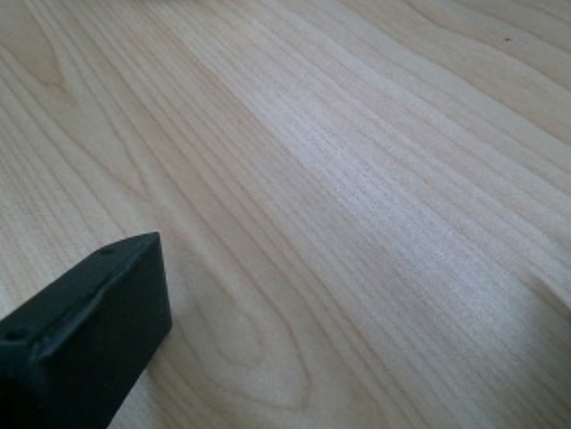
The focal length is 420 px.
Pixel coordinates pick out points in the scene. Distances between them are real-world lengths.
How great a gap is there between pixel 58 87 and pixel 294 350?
0.119m

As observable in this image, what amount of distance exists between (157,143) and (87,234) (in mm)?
33

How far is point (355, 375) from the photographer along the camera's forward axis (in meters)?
0.095

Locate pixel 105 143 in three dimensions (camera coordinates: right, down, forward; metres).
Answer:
(-0.055, -0.022, 0.135)

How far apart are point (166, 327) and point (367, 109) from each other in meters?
0.084

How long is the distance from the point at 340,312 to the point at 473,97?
0.260 feet

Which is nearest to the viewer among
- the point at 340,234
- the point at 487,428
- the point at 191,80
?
the point at 487,428

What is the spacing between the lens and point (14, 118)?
0.145 m

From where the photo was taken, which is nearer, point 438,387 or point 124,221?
point 438,387

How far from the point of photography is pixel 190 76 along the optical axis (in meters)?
0.145

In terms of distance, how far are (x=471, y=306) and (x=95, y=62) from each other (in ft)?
0.475

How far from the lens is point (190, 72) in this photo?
0.146m

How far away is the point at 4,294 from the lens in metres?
0.116

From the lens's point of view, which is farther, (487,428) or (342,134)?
(342,134)

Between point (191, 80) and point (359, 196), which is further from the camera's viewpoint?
point (191, 80)

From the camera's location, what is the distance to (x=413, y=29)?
0.143 m

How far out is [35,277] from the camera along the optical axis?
0.117 meters

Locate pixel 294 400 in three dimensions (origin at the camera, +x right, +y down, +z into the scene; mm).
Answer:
(2, 42, 95)

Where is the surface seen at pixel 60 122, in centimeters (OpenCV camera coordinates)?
(-7.1, -2.9, 14.2)

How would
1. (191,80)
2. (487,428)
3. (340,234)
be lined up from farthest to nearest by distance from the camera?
(191,80) > (340,234) > (487,428)

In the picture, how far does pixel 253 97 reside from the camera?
0.451ft

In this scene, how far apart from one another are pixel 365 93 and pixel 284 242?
56mm

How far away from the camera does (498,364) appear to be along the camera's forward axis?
0.091m
